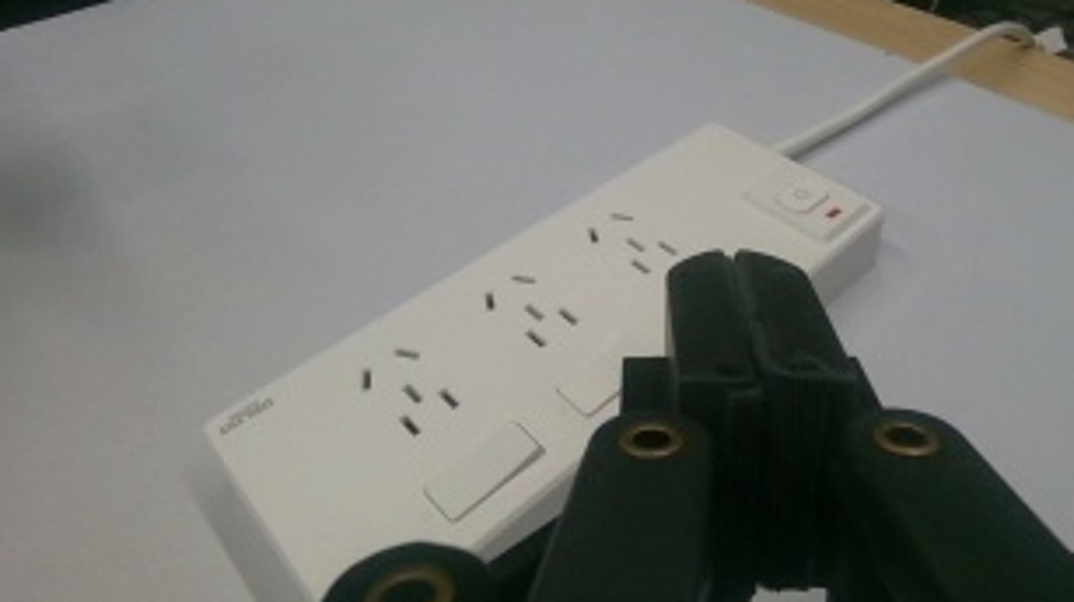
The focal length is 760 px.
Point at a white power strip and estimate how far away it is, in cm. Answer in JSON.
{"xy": [414, 442], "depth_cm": 20.9}
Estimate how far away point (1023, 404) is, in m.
0.243
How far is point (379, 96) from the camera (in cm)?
39.3
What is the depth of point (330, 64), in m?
0.420
